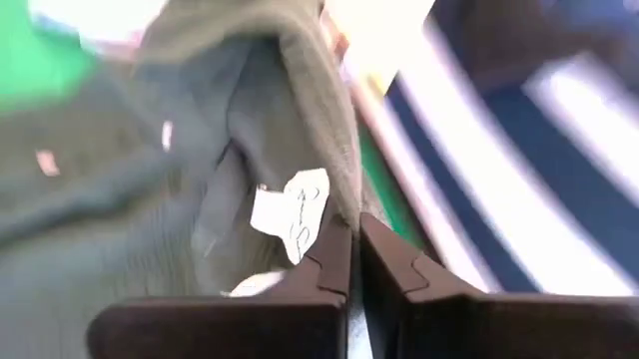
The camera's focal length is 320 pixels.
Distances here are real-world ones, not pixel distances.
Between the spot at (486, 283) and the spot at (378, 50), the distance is 18 inches.
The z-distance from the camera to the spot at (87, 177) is 9 inches.
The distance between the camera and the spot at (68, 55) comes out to 15 inches.
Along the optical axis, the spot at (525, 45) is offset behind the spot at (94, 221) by 2 inches.
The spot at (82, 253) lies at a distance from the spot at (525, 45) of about 16 inches.
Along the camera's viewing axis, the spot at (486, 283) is 17 inches out.
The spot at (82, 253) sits 9 inches from the camera.
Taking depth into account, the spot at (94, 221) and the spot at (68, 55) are 10 inches apart.
